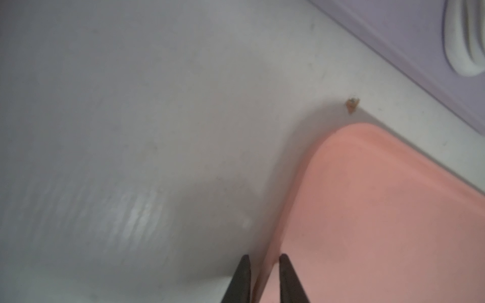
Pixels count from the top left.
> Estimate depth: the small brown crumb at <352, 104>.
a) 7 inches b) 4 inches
b) 4 inches
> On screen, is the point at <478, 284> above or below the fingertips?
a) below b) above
a) below
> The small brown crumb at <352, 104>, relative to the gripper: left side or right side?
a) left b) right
b) right
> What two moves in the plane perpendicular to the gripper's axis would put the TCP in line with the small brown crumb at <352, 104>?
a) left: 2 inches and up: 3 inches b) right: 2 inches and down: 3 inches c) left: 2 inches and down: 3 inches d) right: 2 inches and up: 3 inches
d) right: 2 inches and up: 3 inches
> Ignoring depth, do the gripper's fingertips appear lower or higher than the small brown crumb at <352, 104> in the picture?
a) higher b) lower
b) lower
